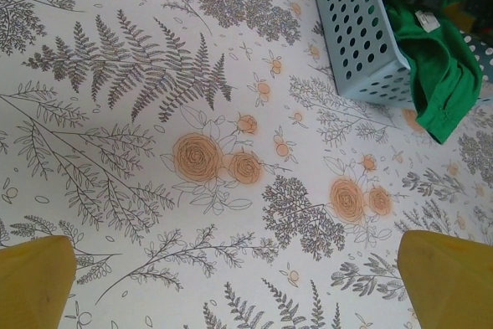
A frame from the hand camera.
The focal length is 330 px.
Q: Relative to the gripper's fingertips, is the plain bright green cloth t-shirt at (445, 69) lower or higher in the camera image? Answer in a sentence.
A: In the camera image, the plain bright green cloth t-shirt at (445, 69) appears higher than the gripper's fingertips.
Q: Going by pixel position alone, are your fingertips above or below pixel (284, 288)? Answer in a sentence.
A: The fingertips appear above pixel (284, 288) in the frame.
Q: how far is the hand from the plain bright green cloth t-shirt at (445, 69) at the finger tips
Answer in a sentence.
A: From the fingertips, the distance to the plain bright green cloth t-shirt comes to 27 centimetres.
